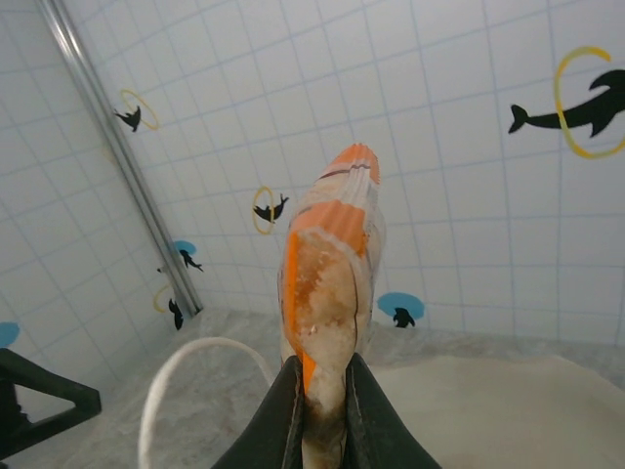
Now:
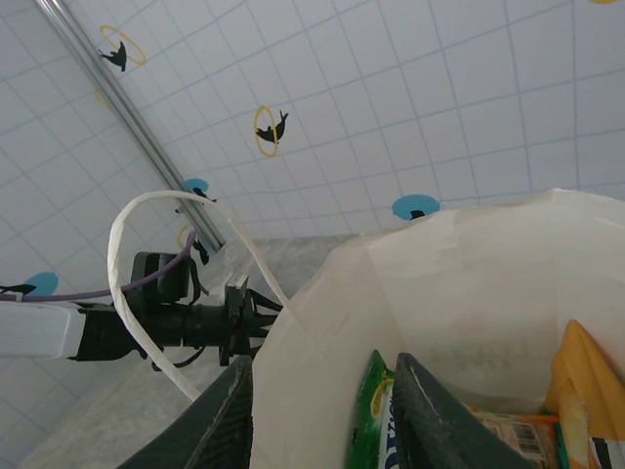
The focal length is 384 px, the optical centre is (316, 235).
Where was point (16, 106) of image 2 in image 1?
[21, 150]
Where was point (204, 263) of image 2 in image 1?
[178, 328]
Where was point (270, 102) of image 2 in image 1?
[273, 184]
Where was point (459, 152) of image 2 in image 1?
[448, 261]
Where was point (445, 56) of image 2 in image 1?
[444, 174]
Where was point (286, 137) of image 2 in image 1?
[283, 218]
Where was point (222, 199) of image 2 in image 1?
[207, 265]
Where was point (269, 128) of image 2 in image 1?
[267, 208]
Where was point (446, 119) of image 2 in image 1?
[439, 229]
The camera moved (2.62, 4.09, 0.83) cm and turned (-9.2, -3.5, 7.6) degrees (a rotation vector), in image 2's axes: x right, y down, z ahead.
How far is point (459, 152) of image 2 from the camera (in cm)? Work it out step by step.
In image 1: (448, 261)
Lens distortion: small
With the camera's turn undone = (448, 261) rotated by (9.2, 3.5, -7.6) degrees = (474, 179)
Shift in y = 179 − 152 = 27 px
Pixels from centre = 179 − 235 = -56 px
Depth = (focal length × move down − pixels from centre × move ahead) / shift = (384 × 4.09 − (-56) × 0.83) / 27 = (1570.56 − (-46.48)) / 27 = 1617.04 / 27 = 59.9 cm
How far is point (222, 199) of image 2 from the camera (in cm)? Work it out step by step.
In image 1: (207, 265)
Lens distortion: small
With the camera's turn undone = (207, 265) rotated by (9.2, 3.5, -7.6) degrees = (233, 216)
Shift in y = 216 − 199 = 17 px
Pixels from centre = 216 − 235 = -19 px
Depth = (focal length × move down − pixels from centre × move ahead) / shift = (384 × 4.09 − (-19) × 0.83) / 17 = (1570.56 − (-15.77)) / 17 = 1586.33 / 17 = 93.3 cm
